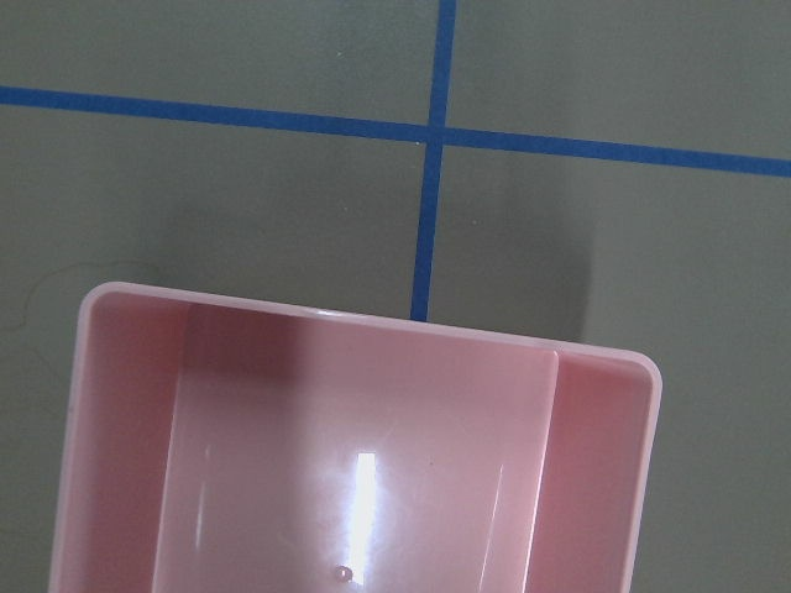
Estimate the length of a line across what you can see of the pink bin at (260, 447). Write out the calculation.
Actual size ≈ 24.4 cm
Edges: (67, 435), (642, 500)
Apparent size = √((642 − 67)² + (500 − 435)²) = 579 px
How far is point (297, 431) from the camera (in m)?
0.337
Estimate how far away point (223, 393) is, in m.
0.335
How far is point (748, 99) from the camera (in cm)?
33.8
